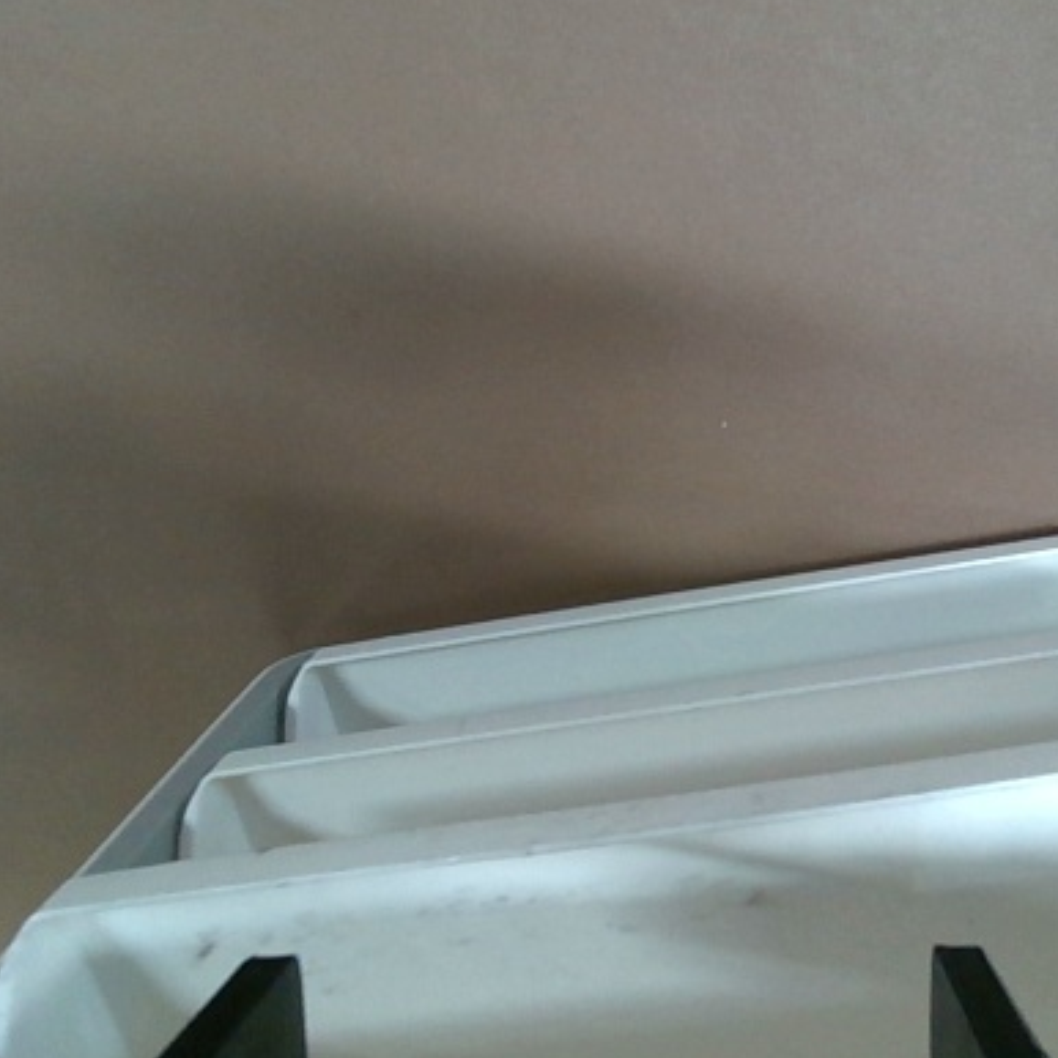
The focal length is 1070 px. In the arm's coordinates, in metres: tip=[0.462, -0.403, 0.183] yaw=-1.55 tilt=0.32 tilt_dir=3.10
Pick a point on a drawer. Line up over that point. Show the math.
Drawer: at (708, 930)
Spot straight below the gripper: (637, 811)
Error right in the picture ≈ 0.013 m
Error up in the picture ≈ -0.024 m
Picture right, in the arm's axes = (cos(yaw), sin(yaw)) = (cos(-1.55), sin(-1.55)) = (0.021, -1.000)
Picture up, in the arm's axes = (-sin(yaw), cos(yaw)) = (1.000, 0.021)
Move = error right · picture right + error up · picture up = 0.013 · (0.021, -1.000) + (-0.024) · (1.000, 0.021) = (-0.024, -0.014) m
Goal = tip + move = (0.462, -0.403) + (-0.024, -0.014) = (0.438, -0.417) m
Distance to move = √((-0.024)² + (-0.014)²) = 0.028 m
Lined up to begin with (within 0.02 m)? 0.028 ≥ 0.02, so no
